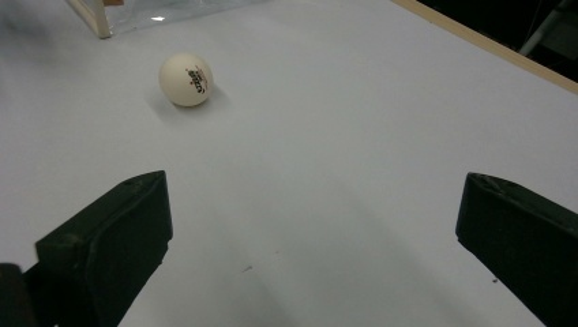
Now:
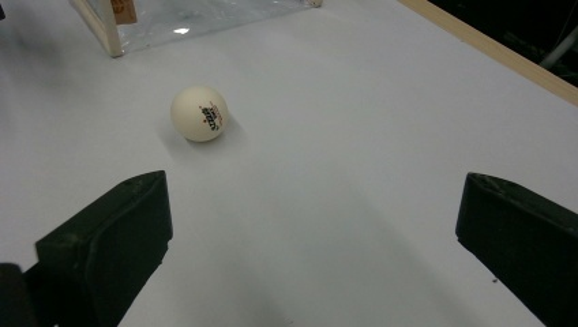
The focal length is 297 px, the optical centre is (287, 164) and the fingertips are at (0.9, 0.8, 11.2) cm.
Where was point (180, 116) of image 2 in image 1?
[168, 81]
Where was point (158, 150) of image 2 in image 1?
[148, 116]
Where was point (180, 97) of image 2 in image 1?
[167, 63]
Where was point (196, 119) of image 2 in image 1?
[183, 82]
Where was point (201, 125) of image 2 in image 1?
[188, 88]
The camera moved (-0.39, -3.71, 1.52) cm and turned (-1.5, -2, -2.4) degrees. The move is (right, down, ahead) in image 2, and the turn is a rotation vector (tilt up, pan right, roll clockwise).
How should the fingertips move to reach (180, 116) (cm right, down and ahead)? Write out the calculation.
Same point in image 1: (168, 81)
Lens distortion: small
Corrected for the turn = (168, 81) rotated by (1.5, 2, 2.4) degrees = (183, 69)
Parallax in y = 69 - 116 = -47 px
Pixels from centre = 69 - 164 = -95 px
Depth = (focal length * move down - pixels from centre * move ahead) / parallax = (297 * (-3.71) - (-95) * 1.52) / (-47) = (-1101.87 - (-144.4)) / (-47) = -957.47 / (-47) = 20.4 cm
Right of the camera = (x - centre x) * depth / focal length = (180 - 287) * 20.4 / 297 = -7.3 cm
Down from the camera = (y - centre y) * depth / focal length = (116 - 164) * 20.4 / 297 = -3.3 cm
Offset = (right, down, depth) - fingertips = (-7.3, -3.3, 20.4) - (0.9, 0.8, 11.2) = (-8.2, -4.1, 9.2) cm
Would closing now pinch that exact spot? no
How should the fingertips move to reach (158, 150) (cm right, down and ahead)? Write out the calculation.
Same point in image 1: (148, 116)
Lens distortion: small
Corrected for the turn = (148, 116) rotated by (1.5, 2, 2.4) degrees = (162, 103)
Parallax in y = 103 - 150 = -47 px
Pixels from centre = 103 - 164 = -61 px
Depth = (focal length * move down - pixels from centre * move ahead) / parallax = (297 * (-3.71) - (-61) * 1.52) / (-47) = (-1101.87 - (-92.72)) / (-47) = -1009.15 / (-47) = 21.5 cm
Right of the camera = (x - centre x) * depth / focal length = (158 - 287) * 21.5 / 297 = -9.3 cm
Down from the camera = (y - centre y) * depth / focal length = (150 - 164) * 21.5 / 297 = -1.0 cm
Offset = (right, down, depth) - fingertips = (-9.3, -1.0, 21.5) - (0.9, 0.8, 11.2) = (-10.2, -1.8, 10.3) cm
Would closing now pinch that exact spot? no
